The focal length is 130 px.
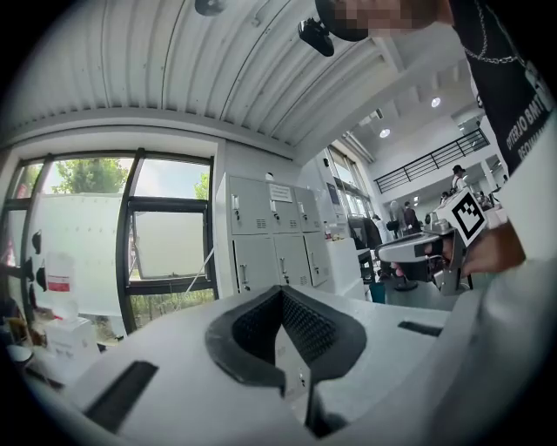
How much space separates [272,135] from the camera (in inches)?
70.35

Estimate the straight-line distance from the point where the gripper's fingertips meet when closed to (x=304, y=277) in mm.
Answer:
953

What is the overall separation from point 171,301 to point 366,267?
2.864m

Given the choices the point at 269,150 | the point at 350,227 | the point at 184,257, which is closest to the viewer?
the point at 184,257

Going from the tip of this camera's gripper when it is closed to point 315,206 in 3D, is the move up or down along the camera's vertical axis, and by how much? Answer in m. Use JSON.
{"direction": "up", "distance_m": 0.213}

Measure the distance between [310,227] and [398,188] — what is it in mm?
6725

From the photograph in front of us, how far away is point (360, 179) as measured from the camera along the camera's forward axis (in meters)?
5.472

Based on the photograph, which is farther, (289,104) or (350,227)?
(350,227)

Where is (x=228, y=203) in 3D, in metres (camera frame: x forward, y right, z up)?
(0.807, -0.325, 0.117)

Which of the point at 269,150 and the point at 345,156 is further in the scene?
the point at 345,156

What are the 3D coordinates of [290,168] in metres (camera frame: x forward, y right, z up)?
(2.021, 0.178, 0.855)

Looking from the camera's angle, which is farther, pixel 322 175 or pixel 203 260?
pixel 322 175

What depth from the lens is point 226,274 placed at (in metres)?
0.772

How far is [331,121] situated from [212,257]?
7.255ft

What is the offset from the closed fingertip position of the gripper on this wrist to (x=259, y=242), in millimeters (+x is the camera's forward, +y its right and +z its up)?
(732, -134, -83)

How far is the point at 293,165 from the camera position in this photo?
2108mm

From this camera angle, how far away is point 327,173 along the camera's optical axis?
2.742m

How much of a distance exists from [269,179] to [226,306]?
1.105 metres

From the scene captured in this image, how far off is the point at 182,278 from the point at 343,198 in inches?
149.91

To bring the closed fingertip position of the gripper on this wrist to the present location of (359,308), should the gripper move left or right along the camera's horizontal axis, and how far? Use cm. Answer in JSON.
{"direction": "right", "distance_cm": 3.7}

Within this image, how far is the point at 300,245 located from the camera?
104.1 centimetres

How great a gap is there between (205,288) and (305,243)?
105.2 cm

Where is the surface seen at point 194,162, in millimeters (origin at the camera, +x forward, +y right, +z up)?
(1468, -1111, 778)

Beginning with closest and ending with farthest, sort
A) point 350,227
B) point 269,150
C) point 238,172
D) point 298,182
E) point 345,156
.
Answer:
point 238,172 → point 269,150 → point 298,182 → point 350,227 → point 345,156

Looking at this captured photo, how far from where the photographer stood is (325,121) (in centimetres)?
153.1

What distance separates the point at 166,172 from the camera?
1253mm

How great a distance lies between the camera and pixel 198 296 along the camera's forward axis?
111.7 centimetres
